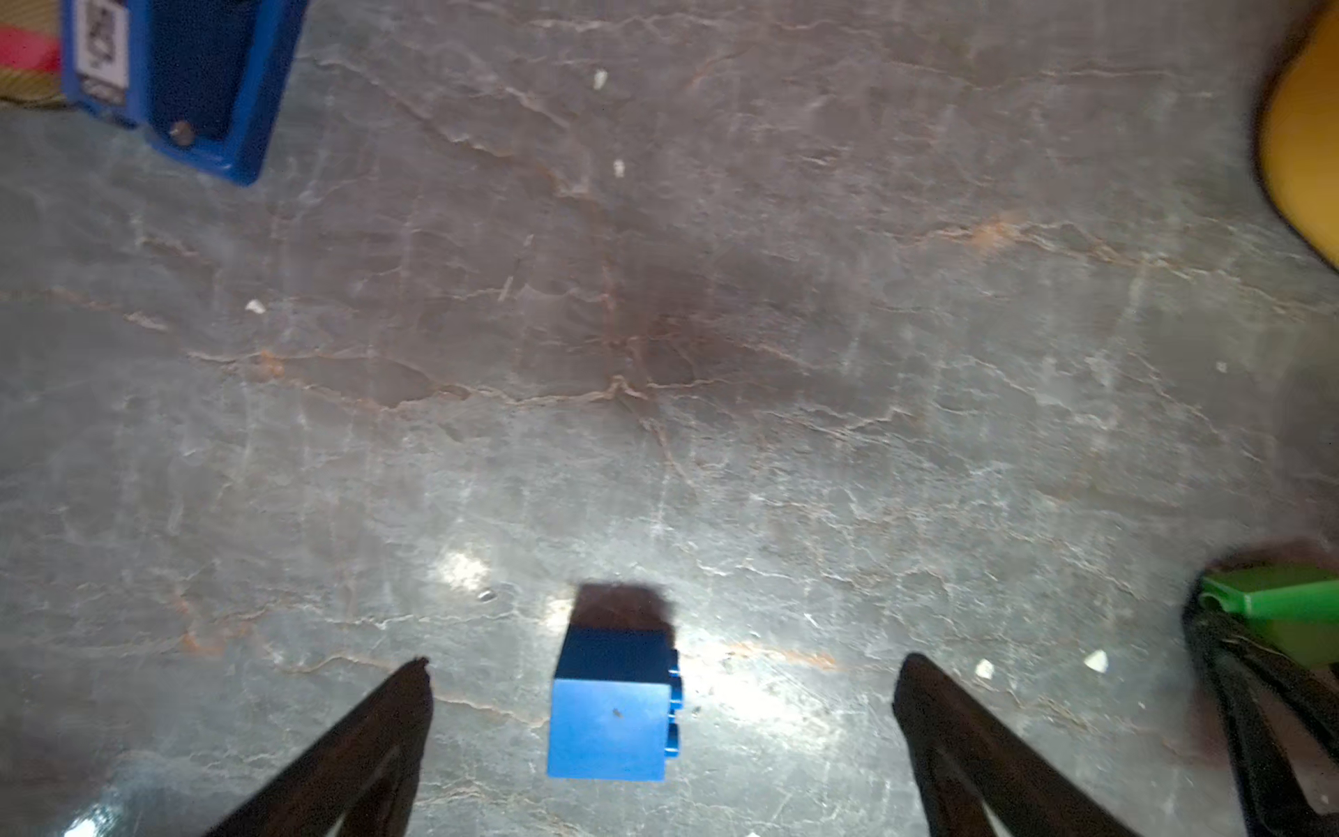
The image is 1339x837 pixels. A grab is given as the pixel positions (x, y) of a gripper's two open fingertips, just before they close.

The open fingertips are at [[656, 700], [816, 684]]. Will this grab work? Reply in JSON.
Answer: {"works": false, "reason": "finger_hits_object"}

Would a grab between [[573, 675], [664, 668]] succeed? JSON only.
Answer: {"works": false, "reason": "too_narrow"}

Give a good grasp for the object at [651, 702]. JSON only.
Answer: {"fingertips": [[536, 684], [700, 659]]}

